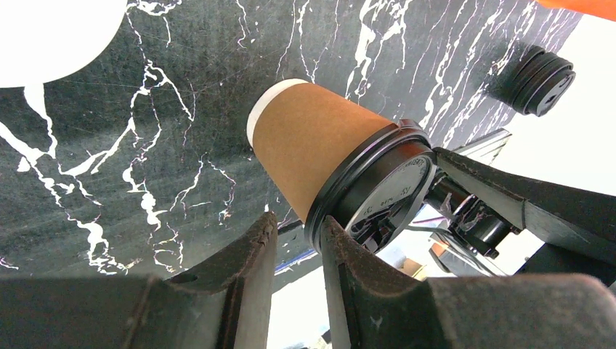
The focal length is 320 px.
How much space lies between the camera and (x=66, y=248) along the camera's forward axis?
7.11 inches

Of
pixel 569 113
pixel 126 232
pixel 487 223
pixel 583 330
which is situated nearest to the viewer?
pixel 583 330

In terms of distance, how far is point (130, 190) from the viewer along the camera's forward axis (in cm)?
18.3

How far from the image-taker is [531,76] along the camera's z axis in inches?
17.62

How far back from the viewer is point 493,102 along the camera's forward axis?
19.50 inches

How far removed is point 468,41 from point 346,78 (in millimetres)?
176

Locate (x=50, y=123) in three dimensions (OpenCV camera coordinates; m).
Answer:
(-0.111, -0.024, 0.137)

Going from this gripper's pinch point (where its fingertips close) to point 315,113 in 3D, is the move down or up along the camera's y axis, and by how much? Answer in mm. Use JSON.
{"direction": "up", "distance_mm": 53}

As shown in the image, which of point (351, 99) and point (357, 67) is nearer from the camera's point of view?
point (357, 67)

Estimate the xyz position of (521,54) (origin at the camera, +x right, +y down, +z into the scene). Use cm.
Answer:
(31.4, -17.6, 44.4)

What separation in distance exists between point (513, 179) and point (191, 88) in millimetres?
162

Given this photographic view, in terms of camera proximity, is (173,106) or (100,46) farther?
(173,106)

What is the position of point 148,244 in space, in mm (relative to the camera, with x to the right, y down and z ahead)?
(-108, 47, 219)

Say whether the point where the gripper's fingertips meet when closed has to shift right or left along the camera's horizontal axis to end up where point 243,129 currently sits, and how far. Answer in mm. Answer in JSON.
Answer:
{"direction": "left", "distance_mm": 37}

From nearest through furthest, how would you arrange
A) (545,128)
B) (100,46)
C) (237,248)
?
1. (237,248)
2. (100,46)
3. (545,128)

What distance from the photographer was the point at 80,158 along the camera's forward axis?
0.505 ft

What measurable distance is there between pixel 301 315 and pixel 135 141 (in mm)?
467

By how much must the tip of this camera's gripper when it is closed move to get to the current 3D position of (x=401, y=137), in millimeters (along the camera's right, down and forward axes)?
(50, -37, 0)

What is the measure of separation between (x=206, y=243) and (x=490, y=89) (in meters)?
0.441

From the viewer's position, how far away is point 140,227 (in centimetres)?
20.5

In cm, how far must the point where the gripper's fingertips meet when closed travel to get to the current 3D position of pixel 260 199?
12.4

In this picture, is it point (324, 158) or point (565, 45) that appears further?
point (565, 45)

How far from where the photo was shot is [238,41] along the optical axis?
16.8 cm

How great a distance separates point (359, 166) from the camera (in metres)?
0.145

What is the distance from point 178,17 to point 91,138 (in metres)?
0.072

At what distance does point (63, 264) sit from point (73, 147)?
0.270 ft

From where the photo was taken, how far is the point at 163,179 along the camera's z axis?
19.3 centimetres
